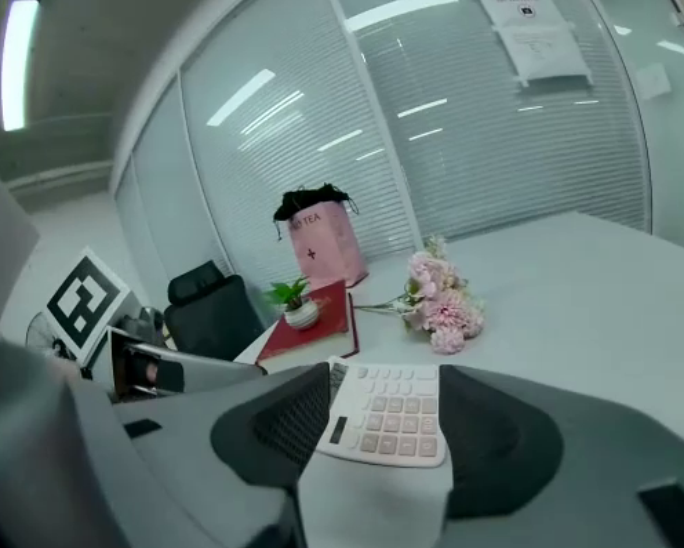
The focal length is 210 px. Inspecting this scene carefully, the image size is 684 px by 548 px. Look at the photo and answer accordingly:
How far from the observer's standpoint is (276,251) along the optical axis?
1076 mm

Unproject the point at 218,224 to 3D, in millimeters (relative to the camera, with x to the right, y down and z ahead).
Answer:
(-754, -288, 1190)

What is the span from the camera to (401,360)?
0.910ft

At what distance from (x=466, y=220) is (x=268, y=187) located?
899mm

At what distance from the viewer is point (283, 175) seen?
35.47 inches

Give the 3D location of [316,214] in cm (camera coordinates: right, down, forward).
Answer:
(-8.1, -18.0, 62.7)

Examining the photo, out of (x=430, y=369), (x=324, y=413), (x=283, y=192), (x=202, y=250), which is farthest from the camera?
(x=202, y=250)

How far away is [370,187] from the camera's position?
766 mm

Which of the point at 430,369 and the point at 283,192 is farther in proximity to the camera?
the point at 283,192

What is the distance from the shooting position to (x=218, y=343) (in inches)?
42.74

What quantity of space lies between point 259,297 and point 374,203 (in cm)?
89.5

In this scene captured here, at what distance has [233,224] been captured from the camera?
113.6 cm

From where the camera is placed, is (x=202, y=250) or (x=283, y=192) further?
(x=202, y=250)

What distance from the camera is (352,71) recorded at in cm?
61.3

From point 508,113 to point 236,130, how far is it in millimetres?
1222

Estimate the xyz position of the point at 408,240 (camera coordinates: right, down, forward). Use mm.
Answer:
(262, -131, 783)

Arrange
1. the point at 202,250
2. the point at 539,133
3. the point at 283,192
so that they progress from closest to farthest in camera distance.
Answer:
the point at 539,133
the point at 283,192
the point at 202,250

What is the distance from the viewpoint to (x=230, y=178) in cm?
103.2

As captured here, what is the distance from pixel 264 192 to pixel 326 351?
898 millimetres

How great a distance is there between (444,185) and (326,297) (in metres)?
0.580

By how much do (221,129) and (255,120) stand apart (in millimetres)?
270

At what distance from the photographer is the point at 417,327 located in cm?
27.2

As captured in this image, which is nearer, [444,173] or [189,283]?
[444,173]
